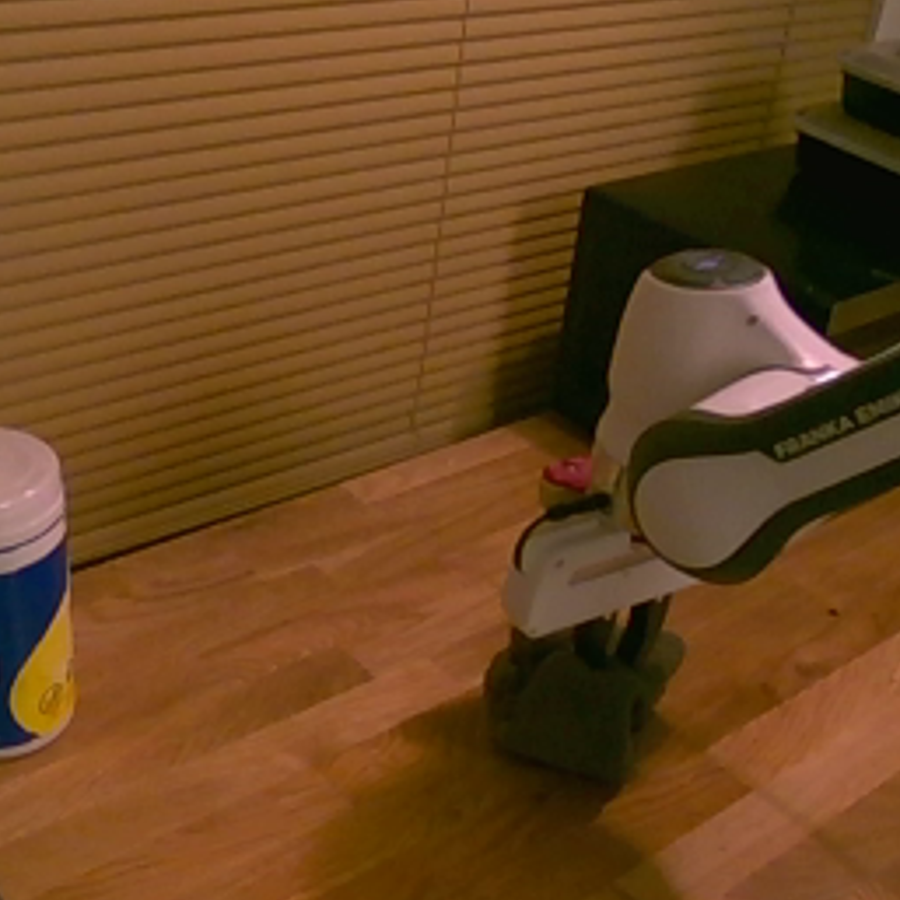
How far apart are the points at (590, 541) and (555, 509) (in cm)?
3.4
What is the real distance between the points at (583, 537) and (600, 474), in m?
0.04
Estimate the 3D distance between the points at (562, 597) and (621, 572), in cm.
4.8
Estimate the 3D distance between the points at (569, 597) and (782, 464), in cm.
24.6
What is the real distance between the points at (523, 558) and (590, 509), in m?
0.05
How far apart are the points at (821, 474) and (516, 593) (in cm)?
27.2
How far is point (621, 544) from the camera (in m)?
0.93
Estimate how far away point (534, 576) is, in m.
0.91
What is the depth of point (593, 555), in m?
0.92
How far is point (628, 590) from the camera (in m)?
0.96
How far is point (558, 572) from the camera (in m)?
0.91
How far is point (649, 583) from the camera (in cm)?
96.6
